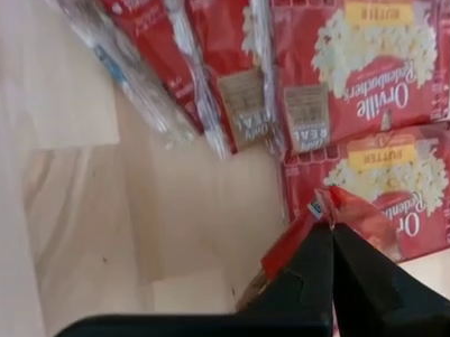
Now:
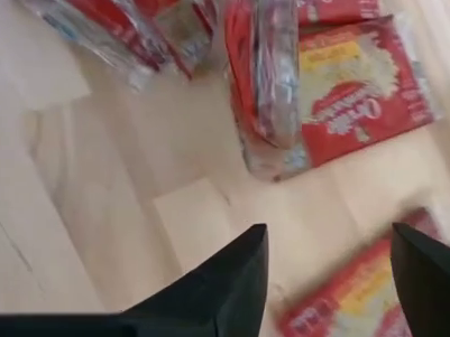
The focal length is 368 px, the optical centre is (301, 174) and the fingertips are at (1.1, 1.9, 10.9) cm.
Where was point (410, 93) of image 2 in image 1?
out of view
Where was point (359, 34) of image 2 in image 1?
[420, 138]
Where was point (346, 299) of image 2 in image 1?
out of view
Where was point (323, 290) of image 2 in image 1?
out of view
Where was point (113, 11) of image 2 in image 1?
[177, 61]
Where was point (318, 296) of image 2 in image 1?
out of view
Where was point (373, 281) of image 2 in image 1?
out of view
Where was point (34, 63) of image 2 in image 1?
[63, 92]
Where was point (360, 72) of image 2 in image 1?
[411, 181]
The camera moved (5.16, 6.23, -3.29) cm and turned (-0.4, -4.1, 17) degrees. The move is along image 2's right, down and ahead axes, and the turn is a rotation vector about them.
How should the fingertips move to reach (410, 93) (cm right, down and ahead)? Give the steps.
Match in image 1: out of view, so can't triangulate
Depth ≈ 32.1 cm
Right of the camera = (x − centre x) × depth ÷ focal length = (410 − 301) × 32.1 ÷ 368 = 9.5 cm
Down from the camera = (y − centre y) × depth ÷ focal length = (93 − 174) × 32.1 ÷ 368 = -7.1 cm
Offset = (right, down, depth) − fingertips = (9.5, -7.1, 32.1) − (1.1, 1.9, 10.9) = (8.4, -9.0, 21.2) cm
Is that point where the fingertips would close? no
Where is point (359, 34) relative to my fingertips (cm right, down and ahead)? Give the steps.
Match in image 1: (420, 138)
Lens distortion: small
Without the rotation = (420, 138) rotated by (0.4, 4.1, -17) degrees = (433, 96)
Parallax in x = 433 − 359 = 74 px
Pixels from centre = 433 − 301 = 132 px
Depth = (focal length × move right − pixels from centre × move ahead) ÷ parallax = (368 × 5.16 − 132 × (-3.29)) ÷ 74 = (1898.88 − (-434.28)) ÷ 74 = 2333.16 ÷ 74 = 31.5 cm
Right of the camera ≈ 5.0 cm
Down from the camera ≈ -12.2 cm
Offset = (right, down, depth) − fingertips = (5.0, -12.2, 31.5) − (1.1, 1.9, 10.9) = (3.9, -14.1, 20.6) cm
Is that point where the fingertips would close? no
